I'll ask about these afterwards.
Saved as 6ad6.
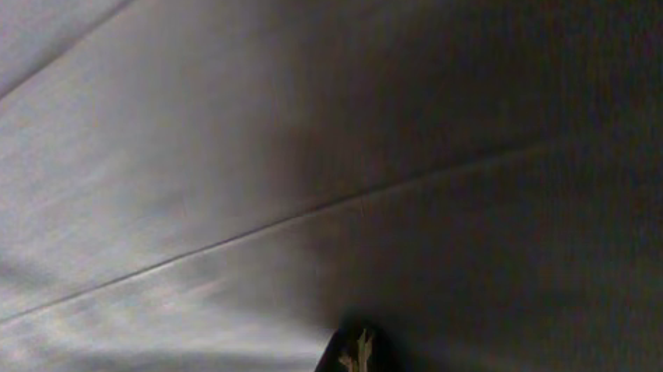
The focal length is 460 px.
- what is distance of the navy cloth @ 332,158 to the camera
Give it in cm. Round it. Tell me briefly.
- Approximately 9 centimeters.
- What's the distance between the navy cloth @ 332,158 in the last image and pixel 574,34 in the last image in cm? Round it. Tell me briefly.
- Roughly 5 centimeters in a straight line.
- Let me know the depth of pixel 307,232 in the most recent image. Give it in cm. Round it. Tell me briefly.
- 9 centimeters or so.
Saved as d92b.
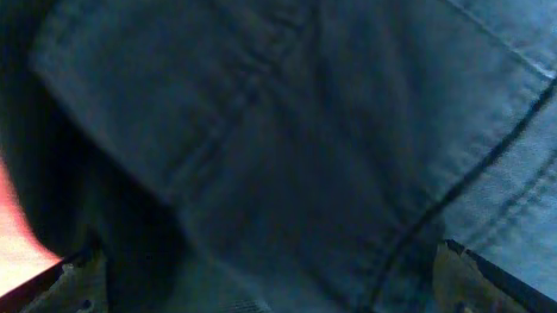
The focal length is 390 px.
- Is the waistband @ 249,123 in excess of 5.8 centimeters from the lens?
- Yes.
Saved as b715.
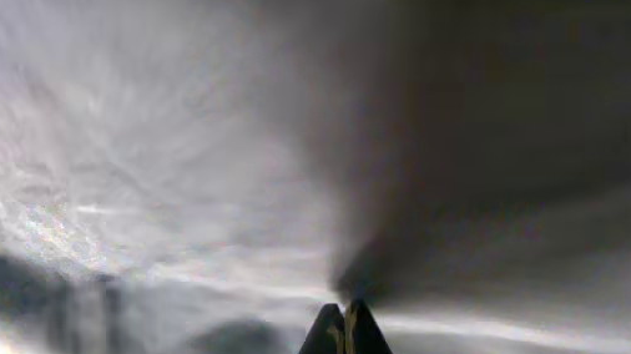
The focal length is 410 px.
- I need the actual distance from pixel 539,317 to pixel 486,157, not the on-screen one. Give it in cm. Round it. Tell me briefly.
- Somewhere around 4 centimeters.
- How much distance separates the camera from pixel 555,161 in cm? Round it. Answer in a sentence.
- The camera is 7 centimeters from pixel 555,161.
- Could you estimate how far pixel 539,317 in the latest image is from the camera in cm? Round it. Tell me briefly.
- 9 centimeters from the camera.
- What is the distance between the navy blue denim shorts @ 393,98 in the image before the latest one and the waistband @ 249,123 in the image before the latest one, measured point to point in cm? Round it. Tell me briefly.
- Around 4 centimeters.
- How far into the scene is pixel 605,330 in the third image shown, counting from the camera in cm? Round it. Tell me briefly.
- Roughly 9 centimeters from the viewpoint.
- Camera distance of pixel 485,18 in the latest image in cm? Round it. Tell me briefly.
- About 7 centimeters.
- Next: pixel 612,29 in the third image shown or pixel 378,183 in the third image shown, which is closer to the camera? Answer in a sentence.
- Pretty sure it's pixel 612,29 in the third image shown.
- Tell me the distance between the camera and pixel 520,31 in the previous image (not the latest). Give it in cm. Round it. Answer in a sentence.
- The camera is 10 centimeters from pixel 520,31 in the previous image (not the latest).
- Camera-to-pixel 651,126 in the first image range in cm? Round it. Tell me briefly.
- Roughly 6 centimeters from the viewpoint.
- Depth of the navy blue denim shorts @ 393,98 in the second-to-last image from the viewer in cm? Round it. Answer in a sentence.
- It's about 10 centimeters away.
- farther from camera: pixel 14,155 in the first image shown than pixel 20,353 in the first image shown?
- No.
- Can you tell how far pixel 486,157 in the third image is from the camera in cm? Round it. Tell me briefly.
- Roughly 8 centimeters from the viewpoint.
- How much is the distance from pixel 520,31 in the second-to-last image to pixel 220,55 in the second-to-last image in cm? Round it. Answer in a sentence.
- I get 8 centimeters.
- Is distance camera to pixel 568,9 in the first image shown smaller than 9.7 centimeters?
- Yes.
